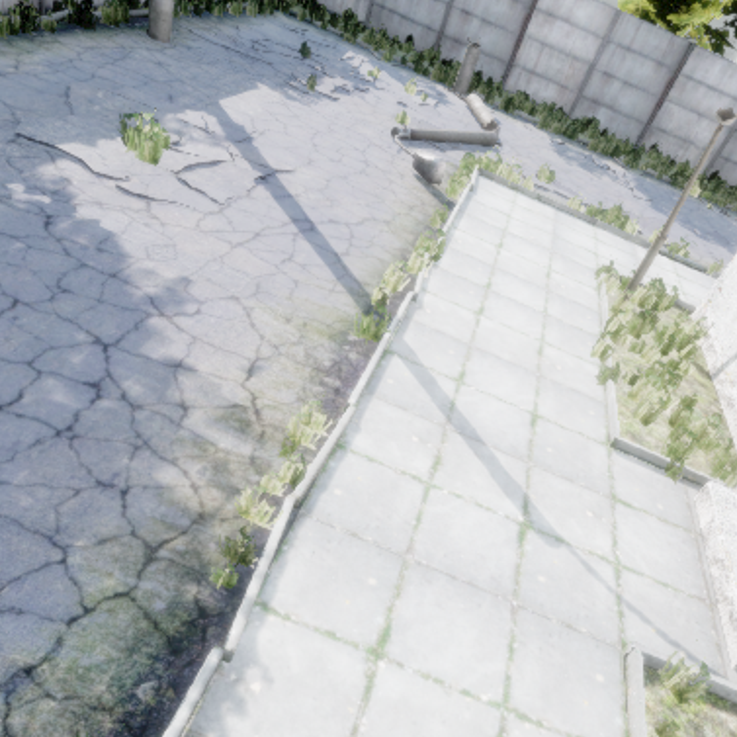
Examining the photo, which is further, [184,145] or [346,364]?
[184,145]

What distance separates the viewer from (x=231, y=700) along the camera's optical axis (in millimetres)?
3764

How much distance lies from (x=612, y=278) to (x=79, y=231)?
882cm

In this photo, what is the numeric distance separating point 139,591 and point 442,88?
69.7 feet

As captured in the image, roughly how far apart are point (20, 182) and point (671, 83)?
938 inches

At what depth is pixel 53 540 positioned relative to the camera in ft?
14.3

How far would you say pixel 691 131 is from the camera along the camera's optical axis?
2482 cm

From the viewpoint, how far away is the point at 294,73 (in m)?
16.8

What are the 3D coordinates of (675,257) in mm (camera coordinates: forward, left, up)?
(14869, -7231, 2520)

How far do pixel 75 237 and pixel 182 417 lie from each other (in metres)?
3.19

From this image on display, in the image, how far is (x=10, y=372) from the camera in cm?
555

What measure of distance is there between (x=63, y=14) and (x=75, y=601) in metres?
14.0

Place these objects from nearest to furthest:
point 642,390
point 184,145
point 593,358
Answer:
point 642,390 → point 593,358 → point 184,145

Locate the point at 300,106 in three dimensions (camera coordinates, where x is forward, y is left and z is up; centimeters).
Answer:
(1493, 149, 571)

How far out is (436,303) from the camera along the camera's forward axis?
9185mm

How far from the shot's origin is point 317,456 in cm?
563

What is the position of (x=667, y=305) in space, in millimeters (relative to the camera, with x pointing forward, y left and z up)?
(11890, -5688, 1116)

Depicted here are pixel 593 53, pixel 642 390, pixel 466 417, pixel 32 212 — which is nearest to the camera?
pixel 466 417

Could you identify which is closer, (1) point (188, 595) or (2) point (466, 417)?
(1) point (188, 595)

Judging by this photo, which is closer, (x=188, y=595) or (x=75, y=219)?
(x=188, y=595)

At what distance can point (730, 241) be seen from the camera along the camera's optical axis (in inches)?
726

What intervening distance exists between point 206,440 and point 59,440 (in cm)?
115

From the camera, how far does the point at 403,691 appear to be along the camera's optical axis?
163 inches
